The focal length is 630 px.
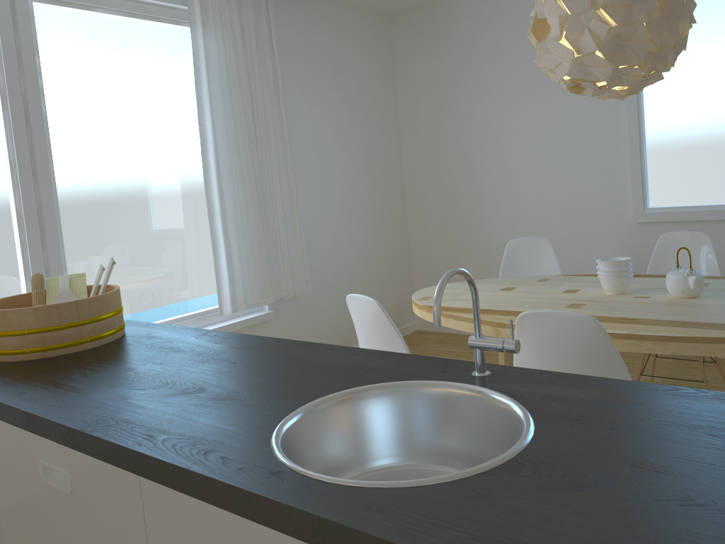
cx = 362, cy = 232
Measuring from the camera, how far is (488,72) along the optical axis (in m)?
4.82

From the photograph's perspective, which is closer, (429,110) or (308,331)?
(308,331)

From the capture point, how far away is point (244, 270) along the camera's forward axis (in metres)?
3.88

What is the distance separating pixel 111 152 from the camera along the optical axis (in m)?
3.43

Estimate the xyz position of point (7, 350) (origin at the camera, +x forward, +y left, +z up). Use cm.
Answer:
(164, 93, -31)

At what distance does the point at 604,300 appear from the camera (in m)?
2.73

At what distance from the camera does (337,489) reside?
2.59ft

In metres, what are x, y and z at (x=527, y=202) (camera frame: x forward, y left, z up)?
(4.75, -1.25, 0.22)

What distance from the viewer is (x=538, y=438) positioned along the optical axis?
0.89m

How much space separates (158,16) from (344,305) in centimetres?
238

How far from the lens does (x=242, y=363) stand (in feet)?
4.64

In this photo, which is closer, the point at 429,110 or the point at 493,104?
the point at 493,104

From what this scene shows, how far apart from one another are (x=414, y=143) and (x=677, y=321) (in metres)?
3.31

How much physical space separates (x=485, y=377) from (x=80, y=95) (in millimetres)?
2907

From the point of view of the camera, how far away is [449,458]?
1126mm

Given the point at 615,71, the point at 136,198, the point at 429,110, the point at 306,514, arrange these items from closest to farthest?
the point at 306,514, the point at 615,71, the point at 136,198, the point at 429,110

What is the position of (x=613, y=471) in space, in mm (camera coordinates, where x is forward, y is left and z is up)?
(771, -309, -294)

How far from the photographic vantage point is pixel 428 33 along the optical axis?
16.8ft

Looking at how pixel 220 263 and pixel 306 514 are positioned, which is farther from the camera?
pixel 220 263

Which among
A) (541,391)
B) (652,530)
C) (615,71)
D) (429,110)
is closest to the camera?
(652,530)

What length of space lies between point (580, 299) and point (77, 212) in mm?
2538

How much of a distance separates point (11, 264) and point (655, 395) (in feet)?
9.68

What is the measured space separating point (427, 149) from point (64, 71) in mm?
2899
